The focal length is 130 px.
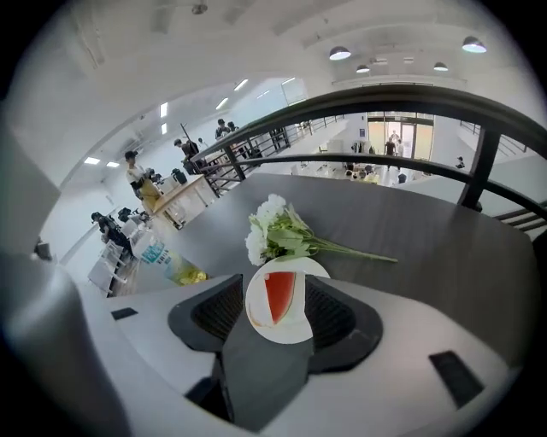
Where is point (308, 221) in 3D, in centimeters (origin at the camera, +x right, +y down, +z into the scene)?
(8.6, 1.7, 31.8)

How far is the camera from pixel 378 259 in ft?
0.623

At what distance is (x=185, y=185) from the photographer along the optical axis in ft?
5.169

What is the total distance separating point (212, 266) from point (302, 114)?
1.949ft

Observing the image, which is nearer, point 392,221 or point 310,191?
point 392,221

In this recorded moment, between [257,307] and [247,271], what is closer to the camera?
[257,307]

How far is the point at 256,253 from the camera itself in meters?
0.246

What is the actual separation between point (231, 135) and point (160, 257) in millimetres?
871

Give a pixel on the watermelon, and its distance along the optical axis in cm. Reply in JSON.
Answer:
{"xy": [281, 296], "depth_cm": 19.3}

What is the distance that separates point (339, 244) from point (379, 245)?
8.0 centimetres

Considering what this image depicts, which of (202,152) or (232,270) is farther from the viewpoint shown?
(202,152)

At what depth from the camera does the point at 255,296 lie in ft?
0.681

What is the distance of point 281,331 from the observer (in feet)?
0.509

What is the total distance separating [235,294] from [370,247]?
0.815 ft

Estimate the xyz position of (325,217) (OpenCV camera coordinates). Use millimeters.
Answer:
(127, 6, 308)

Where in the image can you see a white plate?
(282, 335)

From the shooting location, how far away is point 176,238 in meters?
0.499

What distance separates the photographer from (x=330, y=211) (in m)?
0.315

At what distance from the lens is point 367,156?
37.6 cm
